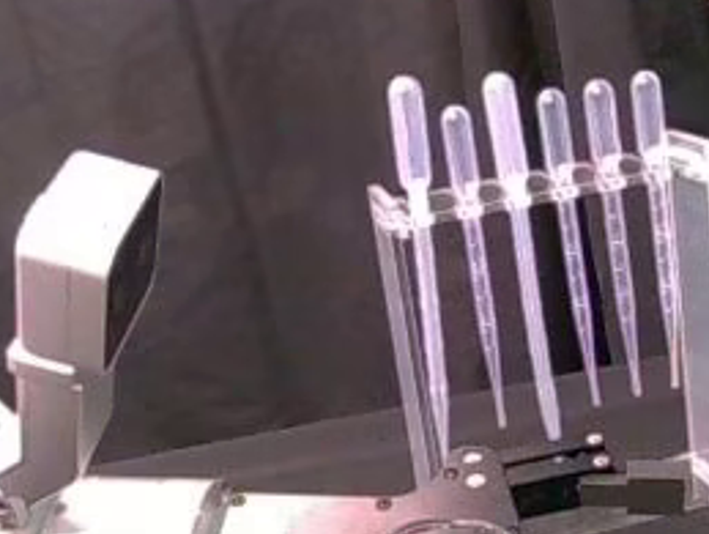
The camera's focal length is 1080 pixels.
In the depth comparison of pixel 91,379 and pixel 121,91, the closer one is pixel 91,379.
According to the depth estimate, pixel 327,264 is 123 centimetres from the camera.
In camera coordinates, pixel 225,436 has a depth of 130 centimetres.
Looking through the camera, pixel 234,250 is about 124 centimetres away.
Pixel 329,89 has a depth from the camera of 117 centimetres.
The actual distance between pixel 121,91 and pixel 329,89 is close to 23 centimetres.
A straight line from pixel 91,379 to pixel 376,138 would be 90 centimetres long.
